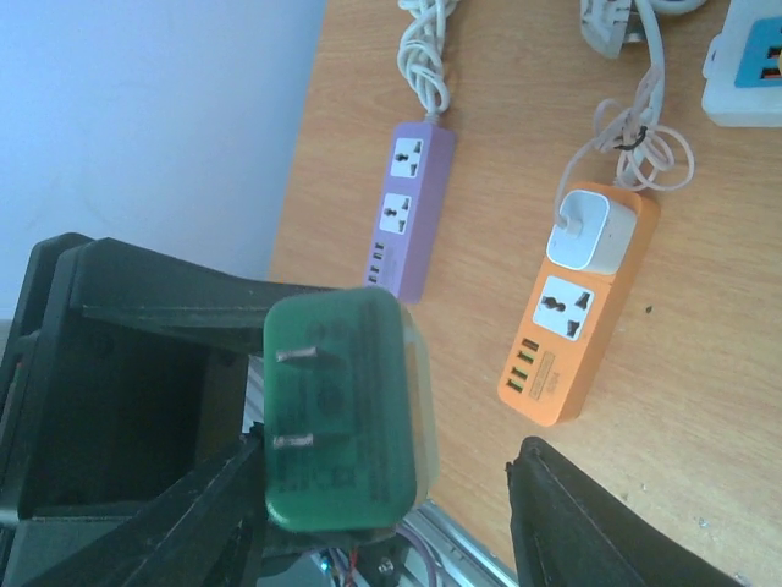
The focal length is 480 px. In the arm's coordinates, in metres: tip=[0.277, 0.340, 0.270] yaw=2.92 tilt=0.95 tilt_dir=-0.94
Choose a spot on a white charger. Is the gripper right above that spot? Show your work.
White charger: pixel (593, 243)
Spot straight below the gripper: (390, 460)
Gap right in the image ≈ -0.038 m (measured in the arm's xy plane; from this camera angle, the point appears right of the landing spot)
Gap up in the image ≈ 0.077 m
Image right, in the arm's axes = (cos(yaw), sin(yaw)) = (cos(2.92), sin(2.92)) = (-0.976, 0.220)
Image up, in the arm's axes = (-sin(yaw), cos(yaw)) = (-0.220, -0.976)
Move = gap right * image right + gap up * image up = -0.038 * (-0.976, 0.220) + 0.077 * (-0.220, -0.976) = (0.020, -0.084) m
New position = tip + move = (0.277, 0.340) + (0.020, -0.084) = (0.297, 0.256) m
Length of the move = sqrt(0.020^2 + (-0.084)^2) = 0.086 m
Lined up (within 0.02 m)? 0.086 >= 0.02, so no
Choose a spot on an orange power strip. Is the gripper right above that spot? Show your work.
Orange power strip: pixel (555, 357)
Spot straight below the gripper: (390, 460)
Gap right in the image ≈ -0.086 m (measured in the arm's xy plane; from this camera angle, the point appears right of the landing spot)
Gap up in the image ≈ 0.016 m
Image right, in the arm's axes = (cos(yaw), sin(yaw)) = (cos(2.92), sin(2.92)) = (-0.976, 0.220)
Image up, in the arm's axes = (-sin(yaw), cos(yaw)) = (-0.220, -0.976)
Move = gap right * image right + gap up * image up = -0.086 * (-0.976, 0.220) + 0.016 * (-0.220, -0.976) = (0.080, -0.035) m
New position = tip + move = (0.277, 0.340) + (0.080, -0.035) = (0.357, 0.305) m
Length of the move = sqrt(0.080^2 + (-0.035)^2) = 0.087 m
Lined up (within 0.02 m)? 0.087 >= 0.02, so no
